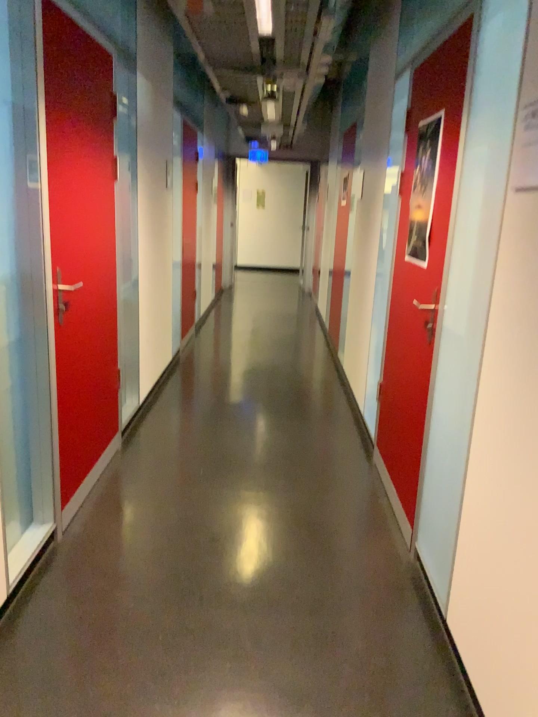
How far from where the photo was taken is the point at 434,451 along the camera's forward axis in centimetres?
231

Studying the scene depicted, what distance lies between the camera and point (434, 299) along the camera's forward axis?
2.54 metres

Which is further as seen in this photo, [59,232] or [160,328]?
[160,328]

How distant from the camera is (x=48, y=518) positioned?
242cm

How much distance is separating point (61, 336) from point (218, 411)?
1.98m

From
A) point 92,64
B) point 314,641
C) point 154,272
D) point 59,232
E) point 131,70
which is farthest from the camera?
point 154,272

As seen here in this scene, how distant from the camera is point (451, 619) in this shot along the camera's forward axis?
195 centimetres

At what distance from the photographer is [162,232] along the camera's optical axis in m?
4.27

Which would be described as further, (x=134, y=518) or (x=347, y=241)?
(x=347, y=241)

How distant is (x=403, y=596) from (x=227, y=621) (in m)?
0.69

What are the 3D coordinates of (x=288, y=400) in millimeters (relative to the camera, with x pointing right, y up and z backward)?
(158, -380, -4535)

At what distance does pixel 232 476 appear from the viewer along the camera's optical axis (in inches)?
128

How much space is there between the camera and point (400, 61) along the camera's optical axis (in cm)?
327

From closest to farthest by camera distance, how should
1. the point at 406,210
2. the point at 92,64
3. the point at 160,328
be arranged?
the point at 92,64 < the point at 406,210 < the point at 160,328

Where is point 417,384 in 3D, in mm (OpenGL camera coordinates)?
(683, -151, -2723)

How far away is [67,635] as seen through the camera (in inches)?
78.4

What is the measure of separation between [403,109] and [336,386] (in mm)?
2273

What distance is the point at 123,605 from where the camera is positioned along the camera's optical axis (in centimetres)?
216

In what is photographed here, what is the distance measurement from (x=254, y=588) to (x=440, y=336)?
1.21m

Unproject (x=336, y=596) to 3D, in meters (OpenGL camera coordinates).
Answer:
(0.26, -0.94, -2.27)

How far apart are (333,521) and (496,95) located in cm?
192

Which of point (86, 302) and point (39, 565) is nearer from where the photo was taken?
point (39, 565)

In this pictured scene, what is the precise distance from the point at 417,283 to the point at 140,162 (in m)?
1.95
